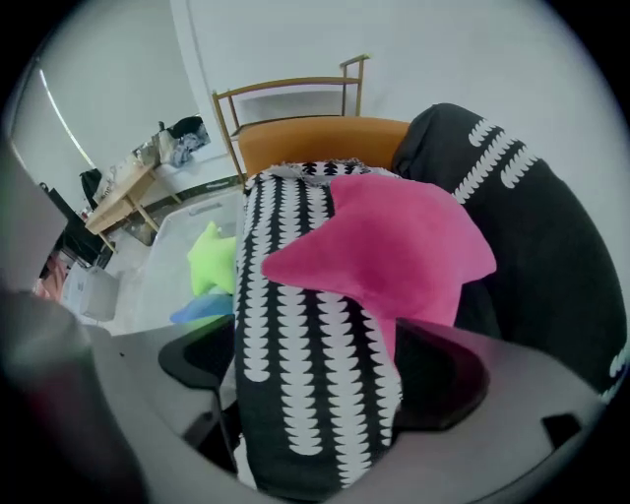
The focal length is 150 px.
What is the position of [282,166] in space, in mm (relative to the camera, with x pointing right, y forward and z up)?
(-90, 377, 221)

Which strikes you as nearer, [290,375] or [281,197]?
[290,375]

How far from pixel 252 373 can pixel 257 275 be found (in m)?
0.162

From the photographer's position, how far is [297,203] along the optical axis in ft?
1.092

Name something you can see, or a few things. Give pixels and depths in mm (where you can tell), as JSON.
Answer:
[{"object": "orange cushion", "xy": [316, 137], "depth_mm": 361}, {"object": "pink star pillow", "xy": [394, 242]}]

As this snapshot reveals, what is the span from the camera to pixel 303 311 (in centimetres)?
21.0

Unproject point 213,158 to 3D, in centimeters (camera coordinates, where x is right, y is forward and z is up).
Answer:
(-76.9, 90.0, 66.7)

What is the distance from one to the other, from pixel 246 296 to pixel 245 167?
39.6 centimetres

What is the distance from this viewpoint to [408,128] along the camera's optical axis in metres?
0.351

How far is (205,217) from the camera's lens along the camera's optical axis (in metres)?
0.619

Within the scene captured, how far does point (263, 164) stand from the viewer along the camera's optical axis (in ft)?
1.313

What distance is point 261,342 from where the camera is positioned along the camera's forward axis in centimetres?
19.1

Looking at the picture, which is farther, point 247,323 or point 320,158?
point 320,158

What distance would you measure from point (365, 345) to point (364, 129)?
1.693 ft

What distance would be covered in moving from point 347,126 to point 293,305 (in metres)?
0.473

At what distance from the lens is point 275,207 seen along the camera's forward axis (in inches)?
13.46

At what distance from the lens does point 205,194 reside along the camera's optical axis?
1125 mm

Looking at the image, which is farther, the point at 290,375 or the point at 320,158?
the point at 320,158
